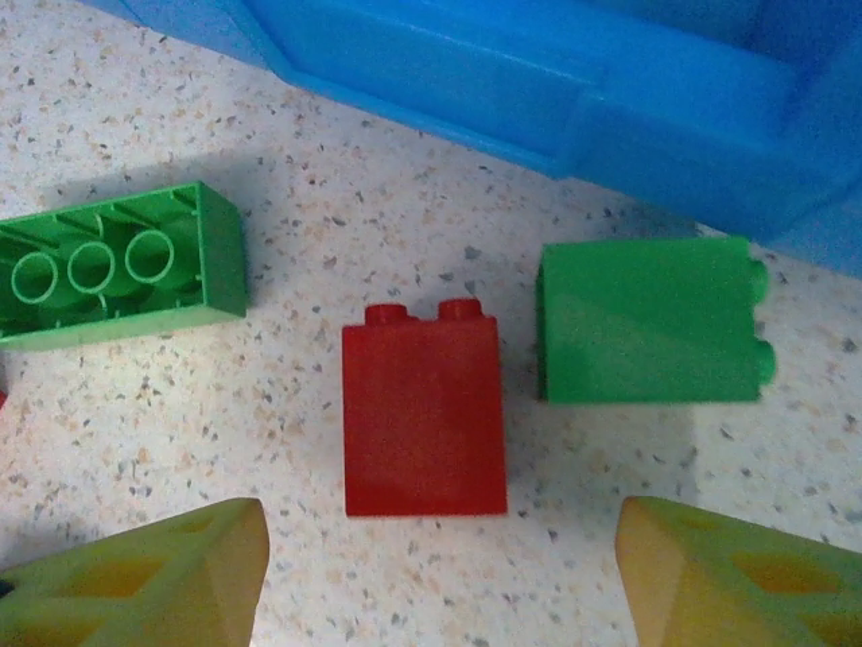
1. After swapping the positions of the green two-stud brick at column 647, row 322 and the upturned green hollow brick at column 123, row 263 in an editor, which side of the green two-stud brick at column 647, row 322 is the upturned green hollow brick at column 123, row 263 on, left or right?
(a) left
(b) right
b
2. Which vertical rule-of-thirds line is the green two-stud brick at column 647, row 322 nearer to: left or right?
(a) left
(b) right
b
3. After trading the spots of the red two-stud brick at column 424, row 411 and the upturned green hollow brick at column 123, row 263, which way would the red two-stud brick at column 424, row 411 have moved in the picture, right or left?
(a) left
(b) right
a
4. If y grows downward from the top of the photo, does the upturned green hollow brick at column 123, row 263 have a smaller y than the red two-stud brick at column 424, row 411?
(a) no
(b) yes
b
